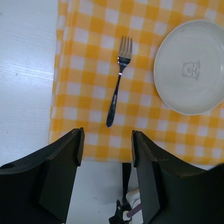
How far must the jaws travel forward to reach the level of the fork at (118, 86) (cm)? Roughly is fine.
20 cm

